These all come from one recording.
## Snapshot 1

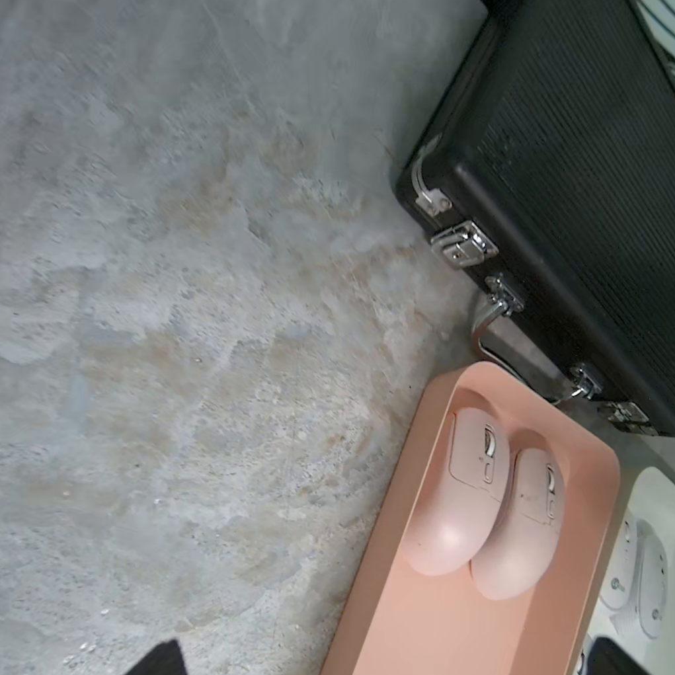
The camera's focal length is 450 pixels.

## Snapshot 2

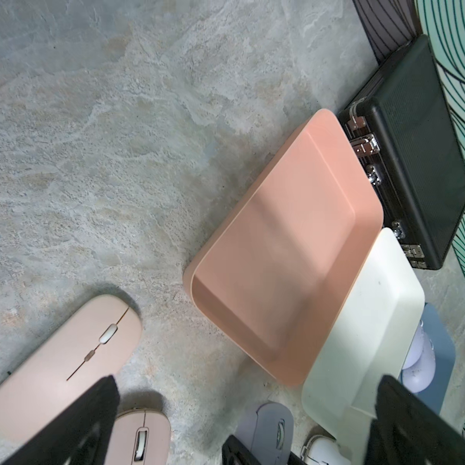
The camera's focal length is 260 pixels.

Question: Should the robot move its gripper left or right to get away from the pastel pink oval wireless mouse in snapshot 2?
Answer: right

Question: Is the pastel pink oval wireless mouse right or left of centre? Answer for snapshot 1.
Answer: right

